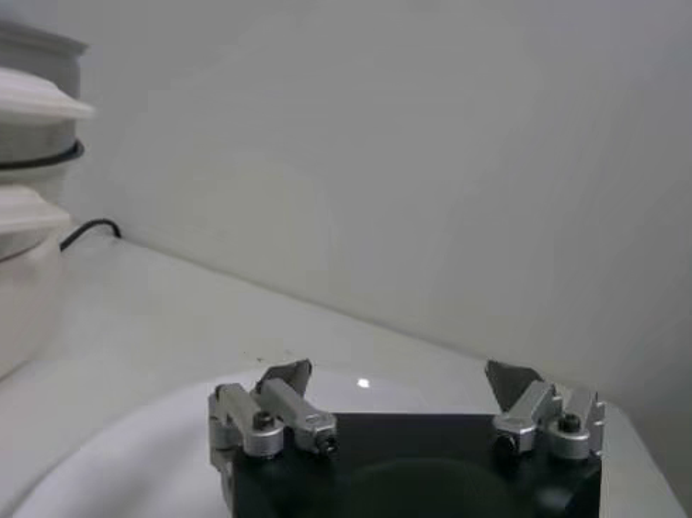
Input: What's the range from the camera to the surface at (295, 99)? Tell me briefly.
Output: Around 501 millimeters.
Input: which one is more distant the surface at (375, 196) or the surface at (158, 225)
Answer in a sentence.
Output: The surface at (158, 225) is further.
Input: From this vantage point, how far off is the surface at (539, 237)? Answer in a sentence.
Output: The depth is 463 millimeters.
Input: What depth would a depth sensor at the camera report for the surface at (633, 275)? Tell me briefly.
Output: 448 millimeters or so.
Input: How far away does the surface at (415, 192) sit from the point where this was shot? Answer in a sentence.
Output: Its depth is about 486 millimeters.
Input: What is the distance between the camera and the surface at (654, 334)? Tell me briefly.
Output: Looks like 457 millimeters.
